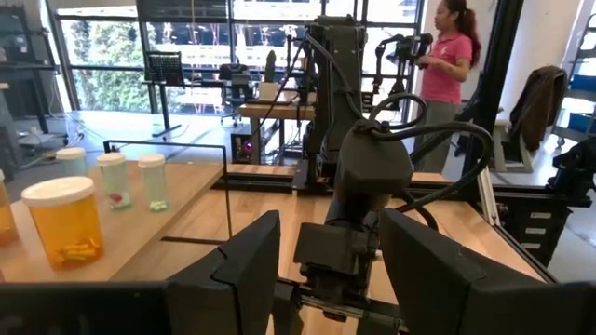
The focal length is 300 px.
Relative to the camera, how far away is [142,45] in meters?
3.743

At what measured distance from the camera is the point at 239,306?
62 millimetres

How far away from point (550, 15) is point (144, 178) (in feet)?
14.628

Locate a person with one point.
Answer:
(446, 56)

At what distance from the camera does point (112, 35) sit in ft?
12.324

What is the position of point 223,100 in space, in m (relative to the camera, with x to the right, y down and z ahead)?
(-0.948, -0.853, 3.701)

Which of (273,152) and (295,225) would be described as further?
(273,152)

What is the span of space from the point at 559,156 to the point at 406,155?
0.714 meters

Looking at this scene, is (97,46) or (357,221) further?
(97,46)

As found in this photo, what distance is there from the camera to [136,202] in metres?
0.359

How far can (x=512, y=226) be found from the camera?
730 mm

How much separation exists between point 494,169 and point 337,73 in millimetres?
2331

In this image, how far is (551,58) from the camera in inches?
131.98

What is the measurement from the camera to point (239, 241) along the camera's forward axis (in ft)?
0.258

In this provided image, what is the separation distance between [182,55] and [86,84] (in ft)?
4.840

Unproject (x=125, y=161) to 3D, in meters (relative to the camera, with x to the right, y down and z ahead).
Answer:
(-0.196, -0.010, 0.334)

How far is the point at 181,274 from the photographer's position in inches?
2.45

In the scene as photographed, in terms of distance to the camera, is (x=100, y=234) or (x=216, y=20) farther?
(x=216, y=20)
